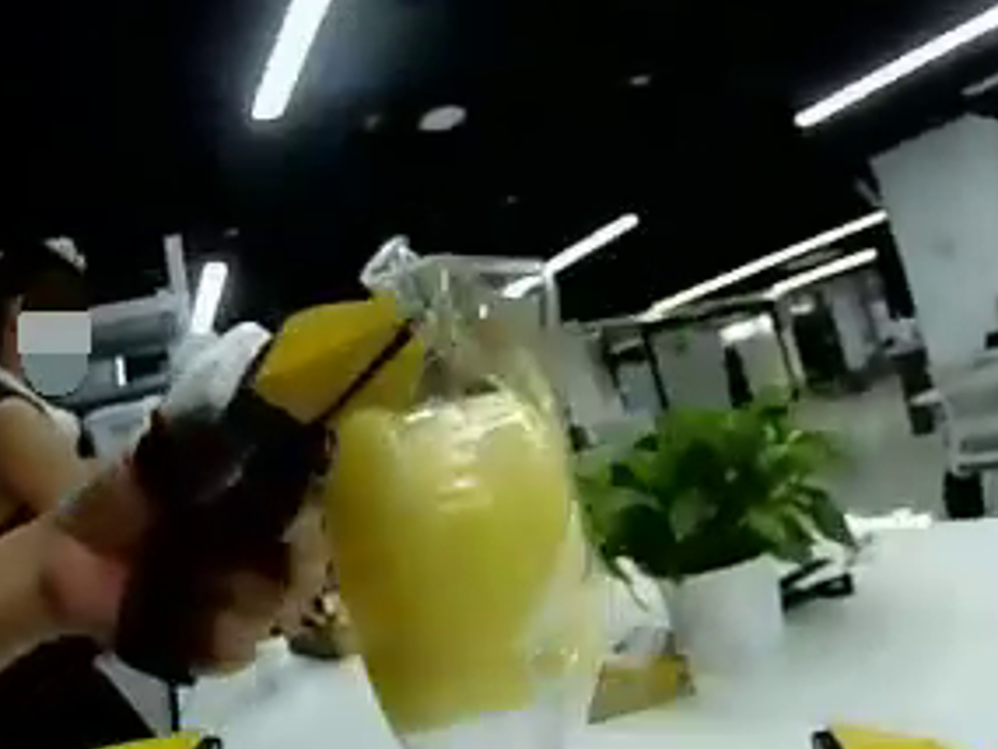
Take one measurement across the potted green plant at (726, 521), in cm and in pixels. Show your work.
Real size ≈ 25.3 cm
Endpoints: (656, 577), (826, 442)
Size in pixels = √((826 − 656)² + (577 − 442)²) = 217 px
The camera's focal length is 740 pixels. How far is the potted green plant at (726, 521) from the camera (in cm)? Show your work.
Depth = focal length × real size ÷ size in pixels = 740 × 25.3 ÷ 217 = 86.3 cm
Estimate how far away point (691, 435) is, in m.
0.806
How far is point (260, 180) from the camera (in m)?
3.468
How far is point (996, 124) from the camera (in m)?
4.579
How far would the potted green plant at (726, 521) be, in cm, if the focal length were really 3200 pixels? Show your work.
Depth = focal length × real size ÷ size in pixels = 3200 × 25.3 ÷ 217 = 373.1 cm
